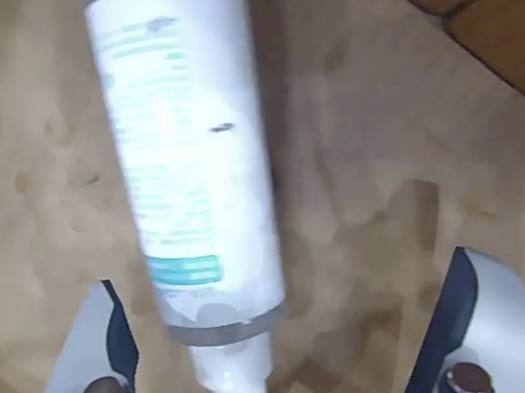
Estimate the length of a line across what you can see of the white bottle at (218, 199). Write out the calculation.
Real span ≈ 3.6 cm
Opposite edges: (131, 212), (272, 192)
Span in pixels = √((272 − 131)² + (212 − 192)²) = 142 px
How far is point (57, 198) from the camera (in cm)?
15.5
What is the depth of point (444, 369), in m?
0.085
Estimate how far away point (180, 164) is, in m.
0.101
